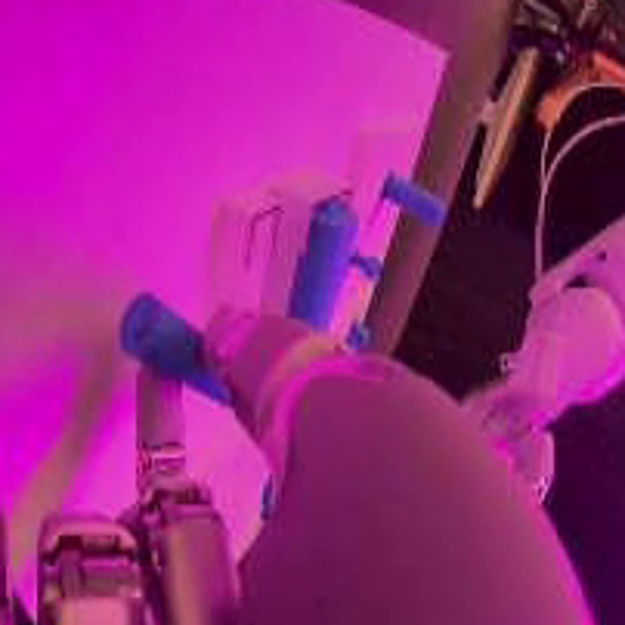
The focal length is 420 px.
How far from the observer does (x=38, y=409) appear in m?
0.10

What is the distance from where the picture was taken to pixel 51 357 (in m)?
0.10

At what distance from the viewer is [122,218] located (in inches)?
4.37

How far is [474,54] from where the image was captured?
1.464 feet

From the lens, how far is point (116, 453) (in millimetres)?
142

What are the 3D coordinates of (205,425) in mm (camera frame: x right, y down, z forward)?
(-54, 45, 204)

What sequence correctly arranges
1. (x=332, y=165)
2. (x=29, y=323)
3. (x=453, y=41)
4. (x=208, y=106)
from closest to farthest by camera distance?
(x=29, y=323) → (x=208, y=106) → (x=332, y=165) → (x=453, y=41)

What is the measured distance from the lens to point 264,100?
0.497ft

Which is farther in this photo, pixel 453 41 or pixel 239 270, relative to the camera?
pixel 453 41

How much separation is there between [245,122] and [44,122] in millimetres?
77

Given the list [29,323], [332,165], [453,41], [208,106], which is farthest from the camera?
[453,41]

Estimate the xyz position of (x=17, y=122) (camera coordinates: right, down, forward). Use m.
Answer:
(-0.059, -0.036, 0.073)

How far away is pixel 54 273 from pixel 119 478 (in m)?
0.08

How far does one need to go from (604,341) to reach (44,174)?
0.45 m

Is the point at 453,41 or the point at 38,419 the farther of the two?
the point at 453,41

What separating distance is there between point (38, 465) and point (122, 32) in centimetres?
10.1

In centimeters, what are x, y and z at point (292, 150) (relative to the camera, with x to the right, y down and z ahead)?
(-0.8, -5.7, 18.2)

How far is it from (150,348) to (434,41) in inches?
11.47

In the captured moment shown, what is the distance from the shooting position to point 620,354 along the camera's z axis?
1.198 ft

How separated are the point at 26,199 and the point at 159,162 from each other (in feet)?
0.14

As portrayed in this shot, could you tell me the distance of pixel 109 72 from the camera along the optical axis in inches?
3.56

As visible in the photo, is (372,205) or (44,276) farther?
(372,205)

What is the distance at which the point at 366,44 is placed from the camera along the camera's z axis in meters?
0.21
